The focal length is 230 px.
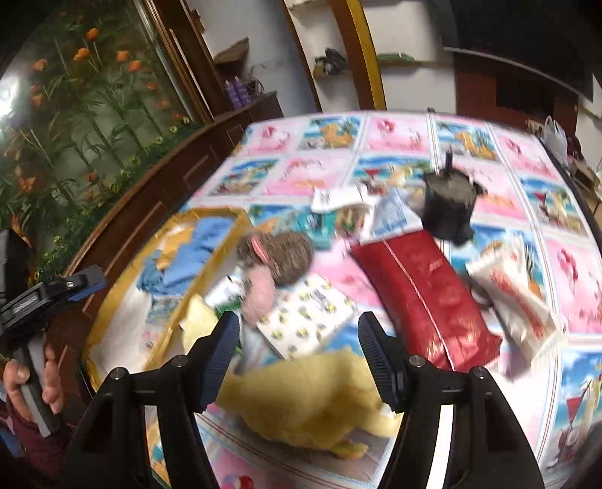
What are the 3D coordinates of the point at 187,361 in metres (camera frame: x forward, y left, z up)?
(0.073, 0.041, -0.040)

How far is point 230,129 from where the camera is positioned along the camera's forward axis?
1253 millimetres

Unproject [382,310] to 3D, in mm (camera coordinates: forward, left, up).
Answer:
(191, -74, -49)

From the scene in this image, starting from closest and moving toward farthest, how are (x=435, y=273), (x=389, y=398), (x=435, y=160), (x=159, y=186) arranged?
(x=389, y=398) < (x=435, y=273) < (x=435, y=160) < (x=159, y=186)

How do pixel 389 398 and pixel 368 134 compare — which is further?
pixel 368 134

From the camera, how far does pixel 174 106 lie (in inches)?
39.12

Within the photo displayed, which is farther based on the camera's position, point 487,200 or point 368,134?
point 368,134

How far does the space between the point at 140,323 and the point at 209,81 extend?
1549mm

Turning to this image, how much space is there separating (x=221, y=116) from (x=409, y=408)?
63.28 inches

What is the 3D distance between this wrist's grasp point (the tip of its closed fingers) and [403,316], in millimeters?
86

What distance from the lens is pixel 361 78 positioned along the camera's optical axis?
3.458 feet

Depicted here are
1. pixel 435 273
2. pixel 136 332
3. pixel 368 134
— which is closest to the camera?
pixel 435 273

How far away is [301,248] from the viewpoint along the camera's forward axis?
8.55 inches

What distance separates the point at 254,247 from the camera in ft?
0.753

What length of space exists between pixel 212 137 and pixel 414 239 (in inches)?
54.02

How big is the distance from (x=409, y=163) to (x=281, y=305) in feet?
0.967

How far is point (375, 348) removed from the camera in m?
0.089

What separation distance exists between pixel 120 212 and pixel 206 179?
2.142 ft

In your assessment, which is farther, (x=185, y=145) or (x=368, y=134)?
(x=185, y=145)

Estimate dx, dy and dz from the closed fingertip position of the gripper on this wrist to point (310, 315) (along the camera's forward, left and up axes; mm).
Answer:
(54, -8, -12)

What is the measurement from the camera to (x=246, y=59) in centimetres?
123.3

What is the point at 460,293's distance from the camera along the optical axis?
15.2 centimetres

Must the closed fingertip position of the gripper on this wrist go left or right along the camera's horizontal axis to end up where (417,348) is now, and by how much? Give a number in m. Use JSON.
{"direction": "right", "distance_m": 0.084}

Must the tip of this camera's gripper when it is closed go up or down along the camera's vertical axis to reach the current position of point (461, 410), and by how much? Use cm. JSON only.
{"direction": "down", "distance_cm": 1.7}

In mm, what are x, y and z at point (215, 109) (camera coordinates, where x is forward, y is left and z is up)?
(1261, 556, 975)

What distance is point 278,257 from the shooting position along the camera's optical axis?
21.9 cm

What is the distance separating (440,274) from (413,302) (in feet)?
0.123
